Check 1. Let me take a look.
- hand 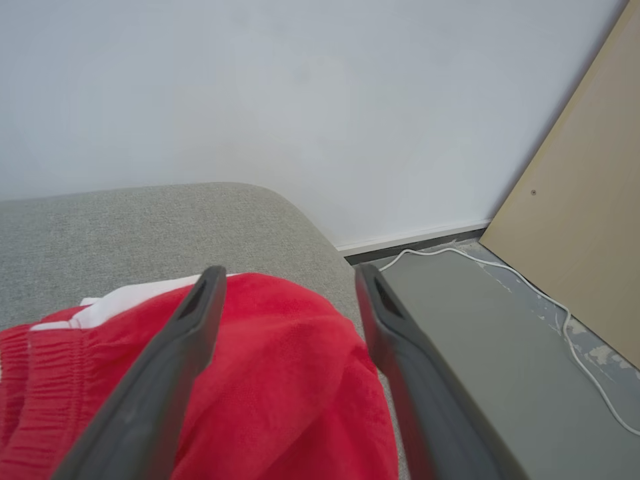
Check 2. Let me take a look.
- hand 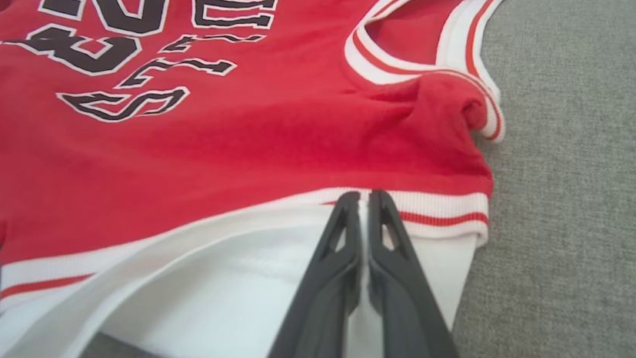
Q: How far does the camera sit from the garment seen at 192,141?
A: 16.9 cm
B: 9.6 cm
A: A: 16.9 cm
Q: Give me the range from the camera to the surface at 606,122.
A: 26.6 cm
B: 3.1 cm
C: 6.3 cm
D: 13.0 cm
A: D: 13.0 cm
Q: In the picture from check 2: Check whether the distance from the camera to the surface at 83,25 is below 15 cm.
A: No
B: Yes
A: A: No
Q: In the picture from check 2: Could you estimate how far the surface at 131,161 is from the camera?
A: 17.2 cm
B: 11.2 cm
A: A: 17.2 cm
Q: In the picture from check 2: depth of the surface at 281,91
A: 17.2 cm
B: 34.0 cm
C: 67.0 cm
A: A: 17.2 cm
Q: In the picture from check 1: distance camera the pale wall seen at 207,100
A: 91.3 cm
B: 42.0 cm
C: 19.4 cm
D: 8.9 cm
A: B: 42.0 cm
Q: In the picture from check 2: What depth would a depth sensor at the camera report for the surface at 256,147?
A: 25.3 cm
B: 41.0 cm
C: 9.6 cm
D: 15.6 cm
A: D: 15.6 cm
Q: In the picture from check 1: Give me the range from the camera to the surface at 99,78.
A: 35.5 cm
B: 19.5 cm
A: A: 35.5 cm
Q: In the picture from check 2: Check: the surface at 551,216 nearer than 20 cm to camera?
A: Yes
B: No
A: A: Yes
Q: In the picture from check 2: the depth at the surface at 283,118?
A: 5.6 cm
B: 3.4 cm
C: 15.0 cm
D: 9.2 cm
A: C: 15.0 cm
